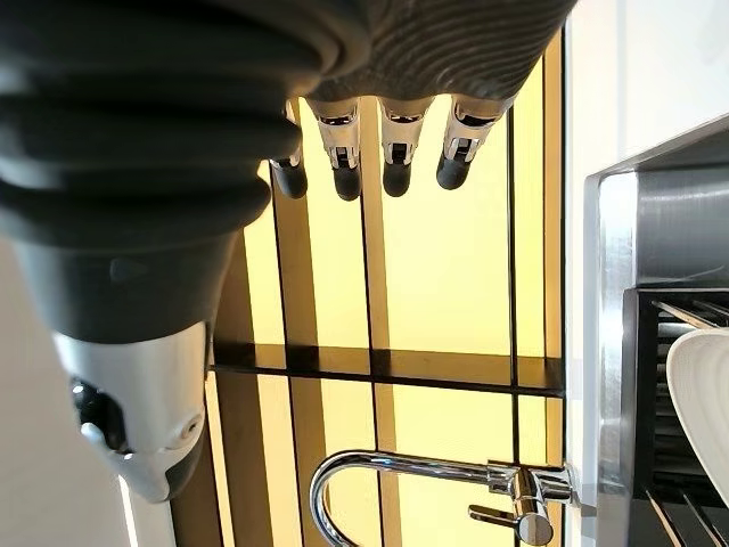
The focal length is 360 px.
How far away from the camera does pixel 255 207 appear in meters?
0.07

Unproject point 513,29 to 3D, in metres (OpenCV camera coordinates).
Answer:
(0.033, -0.051, 0.071)

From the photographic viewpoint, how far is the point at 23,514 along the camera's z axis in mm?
469

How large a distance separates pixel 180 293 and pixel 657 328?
1.368ft

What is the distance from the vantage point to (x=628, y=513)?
37.1 cm

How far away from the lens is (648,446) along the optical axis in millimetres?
350

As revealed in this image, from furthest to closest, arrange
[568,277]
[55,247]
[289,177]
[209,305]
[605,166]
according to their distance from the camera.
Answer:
[568,277] > [605,166] > [289,177] > [209,305] > [55,247]

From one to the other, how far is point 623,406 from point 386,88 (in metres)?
0.42

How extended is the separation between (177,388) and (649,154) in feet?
1.05

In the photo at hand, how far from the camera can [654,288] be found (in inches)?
13.51

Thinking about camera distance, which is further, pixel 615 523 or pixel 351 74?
pixel 615 523

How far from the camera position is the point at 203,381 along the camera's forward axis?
80mm

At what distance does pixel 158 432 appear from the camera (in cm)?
7.2

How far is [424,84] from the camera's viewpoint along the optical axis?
88 millimetres

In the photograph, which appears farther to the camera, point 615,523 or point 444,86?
point 615,523

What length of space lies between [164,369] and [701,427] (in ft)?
0.96

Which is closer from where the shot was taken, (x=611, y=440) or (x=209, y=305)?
(x=209, y=305)

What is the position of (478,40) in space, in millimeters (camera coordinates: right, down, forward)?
(26, -50, 72)

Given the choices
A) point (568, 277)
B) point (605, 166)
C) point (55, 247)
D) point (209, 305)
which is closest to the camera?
point (55, 247)

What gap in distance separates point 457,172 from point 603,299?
0.33 m

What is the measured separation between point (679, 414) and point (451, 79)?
267mm

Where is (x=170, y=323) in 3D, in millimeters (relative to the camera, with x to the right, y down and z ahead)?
(-31, 6, 64)

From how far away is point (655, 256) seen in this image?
0.35 m
